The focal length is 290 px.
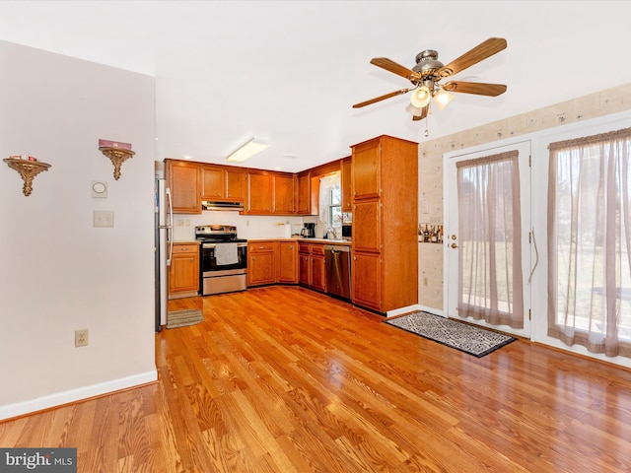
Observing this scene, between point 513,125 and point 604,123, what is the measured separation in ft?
2.45

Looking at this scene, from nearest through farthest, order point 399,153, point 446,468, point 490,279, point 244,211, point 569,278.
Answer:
point 446,468 → point 569,278 → point 490,279 → point 399,153 → point 244,211

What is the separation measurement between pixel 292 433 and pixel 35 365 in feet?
5.72

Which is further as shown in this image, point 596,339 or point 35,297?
point 596,339

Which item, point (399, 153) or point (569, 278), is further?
point (399, 153)

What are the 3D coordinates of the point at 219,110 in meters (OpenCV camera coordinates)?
(-0.98, -1.29, 2.92)

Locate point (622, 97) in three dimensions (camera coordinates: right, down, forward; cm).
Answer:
(260, -118, 242)

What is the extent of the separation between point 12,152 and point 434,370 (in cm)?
342

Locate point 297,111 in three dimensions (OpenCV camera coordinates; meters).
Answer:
(-0.19, -1.29, 2.94)

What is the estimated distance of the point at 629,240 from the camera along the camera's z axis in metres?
2.36

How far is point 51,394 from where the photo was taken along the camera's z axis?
190 centimetres

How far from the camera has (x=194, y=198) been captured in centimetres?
507

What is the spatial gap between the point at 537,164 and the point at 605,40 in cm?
123

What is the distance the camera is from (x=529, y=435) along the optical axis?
1.63 m

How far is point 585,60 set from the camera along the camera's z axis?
6.86 ft

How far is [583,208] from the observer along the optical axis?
8.59 ft

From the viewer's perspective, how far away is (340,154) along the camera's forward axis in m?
4.69

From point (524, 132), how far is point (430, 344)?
95.8 inches

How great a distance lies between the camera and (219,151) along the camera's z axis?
440 centimetres

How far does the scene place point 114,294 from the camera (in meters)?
2.12

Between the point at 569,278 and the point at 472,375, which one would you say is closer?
the point at 472,375

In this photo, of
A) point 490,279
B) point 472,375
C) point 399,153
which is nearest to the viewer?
point 472,375

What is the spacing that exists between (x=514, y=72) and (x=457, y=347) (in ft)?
8.08
